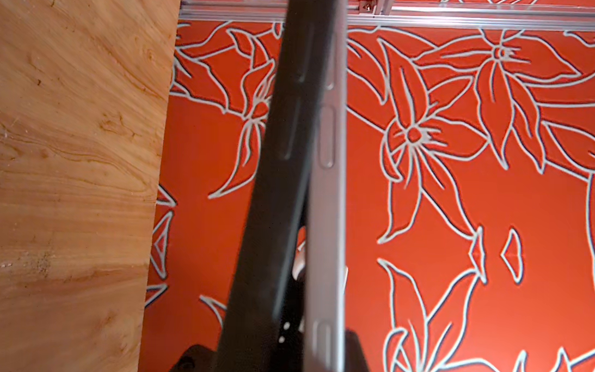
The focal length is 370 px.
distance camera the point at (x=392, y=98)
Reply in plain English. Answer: Approximately 703 mm.
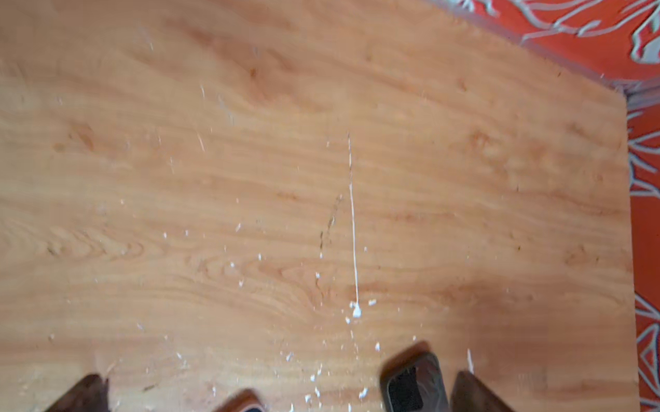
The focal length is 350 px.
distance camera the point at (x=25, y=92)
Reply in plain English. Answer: Approximately 227 mm.
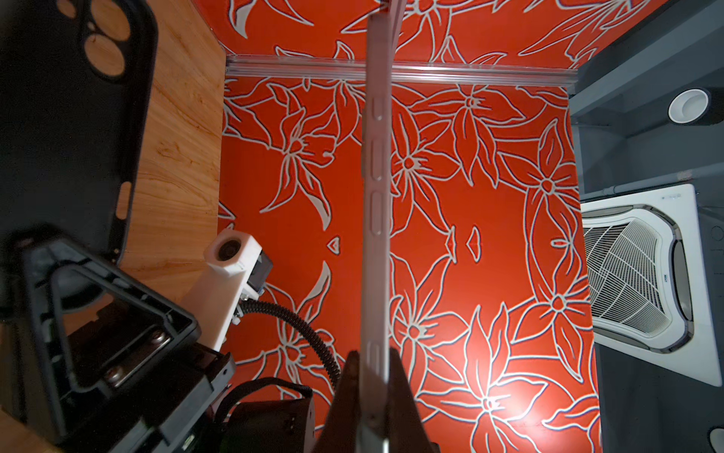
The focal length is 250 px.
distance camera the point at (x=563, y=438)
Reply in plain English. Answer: Approximately 634 mm.
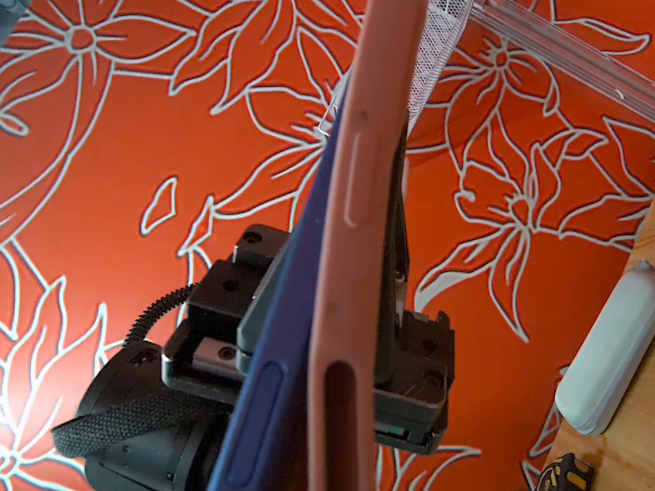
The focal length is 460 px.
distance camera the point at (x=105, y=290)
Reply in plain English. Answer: Approximately 718 mm.
